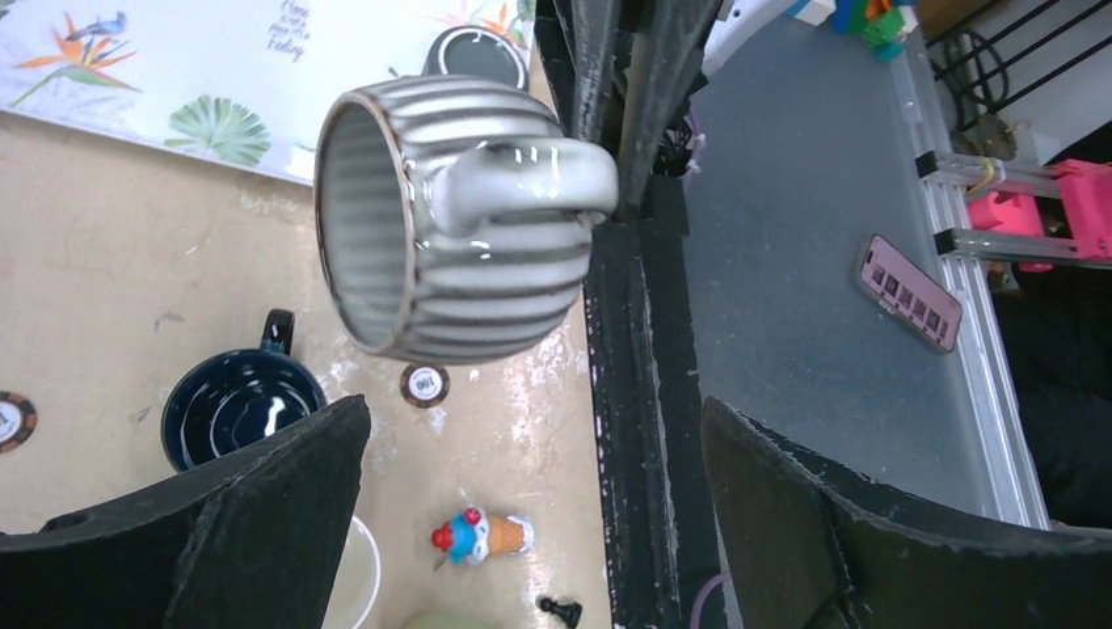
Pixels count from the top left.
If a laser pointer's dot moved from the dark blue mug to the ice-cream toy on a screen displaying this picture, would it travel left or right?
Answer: right
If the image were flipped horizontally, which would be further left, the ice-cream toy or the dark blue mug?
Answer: the ice-cream toy
